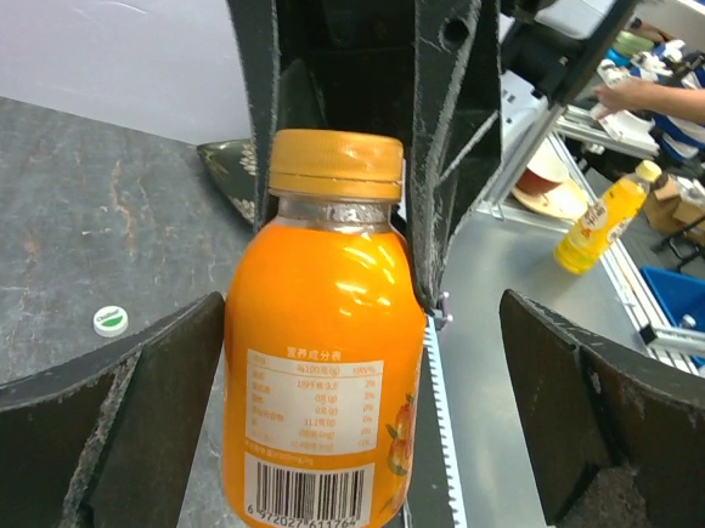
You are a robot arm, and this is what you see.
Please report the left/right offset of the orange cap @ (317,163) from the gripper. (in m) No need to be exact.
Estimate: 0.01 m left.
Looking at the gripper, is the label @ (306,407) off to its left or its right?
I'd say left.
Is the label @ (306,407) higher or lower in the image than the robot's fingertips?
The label @ (306,407) is lower in the image.
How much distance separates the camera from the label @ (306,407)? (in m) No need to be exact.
0.13 m.
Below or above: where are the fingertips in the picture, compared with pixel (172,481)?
The fingertips appear above pixel (172,481) in the picture.
